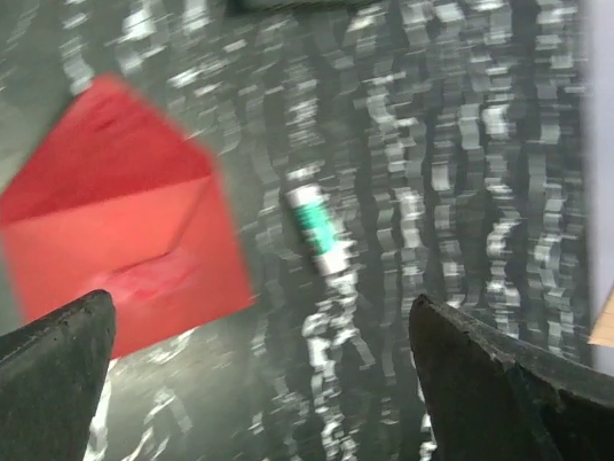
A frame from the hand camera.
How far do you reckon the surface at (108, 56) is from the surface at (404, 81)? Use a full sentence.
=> The estimated distance from the surface at (404, 81) to the surface at (108, 56) is 30.4 centimetres.
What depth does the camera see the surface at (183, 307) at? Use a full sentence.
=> The distance between the lens and the surface at (183, 307) is 36.7 centimetres.
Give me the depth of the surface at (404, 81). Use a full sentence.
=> The camera is separated from the surface at (404, 81) by 52.4 centimetres.
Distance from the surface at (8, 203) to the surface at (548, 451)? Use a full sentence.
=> The segment joining the surface at (548, 451) and the surface at (8, 203) has a length of 31.9 centimetres.
